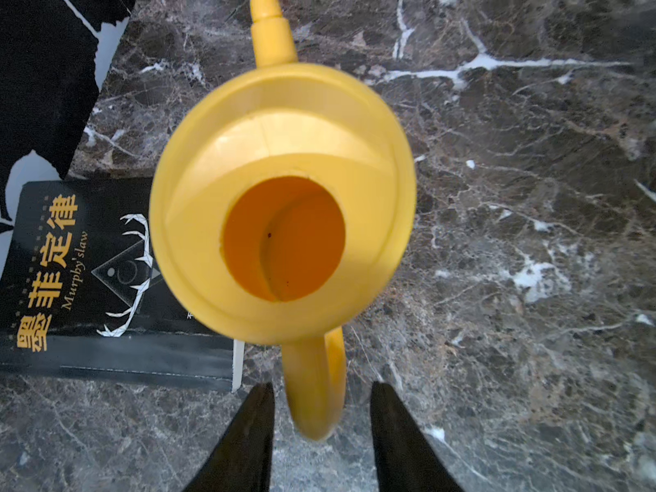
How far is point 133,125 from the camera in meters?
0.256

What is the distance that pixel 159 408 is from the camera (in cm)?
20.0

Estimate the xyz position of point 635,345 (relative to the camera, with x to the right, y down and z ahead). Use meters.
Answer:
(0.184, 0.056, 0.172)

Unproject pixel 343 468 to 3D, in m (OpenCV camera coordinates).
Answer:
(0.009, 0.131, 0.178)

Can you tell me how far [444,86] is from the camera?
0.726 feet

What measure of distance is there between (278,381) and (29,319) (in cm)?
20.0

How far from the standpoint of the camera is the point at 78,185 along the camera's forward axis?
0.228 meters

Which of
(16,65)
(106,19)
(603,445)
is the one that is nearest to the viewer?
(603,445)

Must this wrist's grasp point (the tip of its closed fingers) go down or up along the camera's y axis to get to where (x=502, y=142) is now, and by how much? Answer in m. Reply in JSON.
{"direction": "up", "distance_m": 0.120}

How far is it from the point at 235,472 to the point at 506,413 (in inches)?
6.96

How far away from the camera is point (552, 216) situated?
192 mm

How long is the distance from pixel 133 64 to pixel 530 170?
1.227 ft

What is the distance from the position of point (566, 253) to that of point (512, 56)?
0.491ft

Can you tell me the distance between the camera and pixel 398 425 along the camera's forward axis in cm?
7.4

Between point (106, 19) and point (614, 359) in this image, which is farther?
point (106, 19)

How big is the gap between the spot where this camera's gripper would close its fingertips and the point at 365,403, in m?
0.103

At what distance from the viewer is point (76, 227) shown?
221 mm

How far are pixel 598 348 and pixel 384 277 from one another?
0.183m

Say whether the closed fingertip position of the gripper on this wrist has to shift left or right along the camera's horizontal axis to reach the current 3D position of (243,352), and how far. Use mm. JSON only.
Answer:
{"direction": "left", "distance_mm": 59}

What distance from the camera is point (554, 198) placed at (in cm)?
19.4

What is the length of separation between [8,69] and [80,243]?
0.163 meters

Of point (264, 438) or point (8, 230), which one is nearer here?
point (264, 438)

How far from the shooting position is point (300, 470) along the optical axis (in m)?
0.180

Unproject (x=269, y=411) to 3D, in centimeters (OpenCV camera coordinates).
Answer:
(-1.8, 4.7, 8.5)

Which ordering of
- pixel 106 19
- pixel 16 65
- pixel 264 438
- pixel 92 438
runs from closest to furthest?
pixel 264 438 < pixel 92 438 < pixel 16 65 < pixel 106 19

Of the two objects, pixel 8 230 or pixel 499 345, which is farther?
pixel 8 230

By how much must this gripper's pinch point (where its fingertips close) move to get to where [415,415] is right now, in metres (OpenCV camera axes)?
(0.058, 0.053, 0.082)
